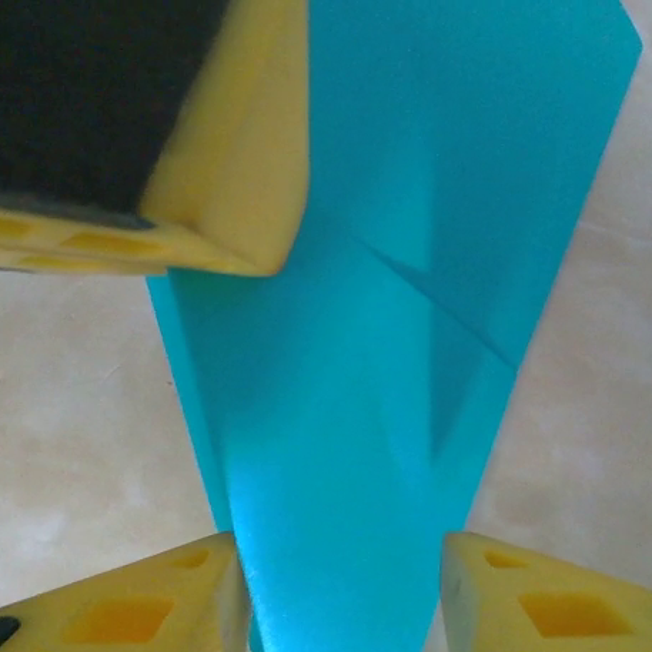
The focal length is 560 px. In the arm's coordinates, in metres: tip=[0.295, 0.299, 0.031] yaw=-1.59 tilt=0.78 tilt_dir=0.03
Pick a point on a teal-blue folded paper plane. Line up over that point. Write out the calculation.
Teal-blue folded paper plane: pixel (374, 357)
Going straight down, the gripper lands at: (351, 558)
Gap right in the picture ≈ 0.005 m
Gap up in the picture ≈ 0.038 m
Picture right, in the arm's axes = (cos(yaw), sin(yaw)) = (cos(-1.59), sin(-1.59)) = (-0.019, -1.000)
Picture up, in the arm's axes = (-sin(yaw), cos(yaw)) = (1.000, -0.019)
Move = gap right × picture right + gap up × picture up = 0.005 × (-0.019, -1.000) + 0.038 × (1.000, -0.019) = (0.038, -0.006) m
Goal = tip + move = (0.295, 0.299) + (0.038, -0.006) = (0.333, 0.293) m
Distance to move = √(0.038² + (-0.006)²) = 0.038 m
Lined up to begin with (within 0.02 m)? 0.038 ≥ 0.02, so no
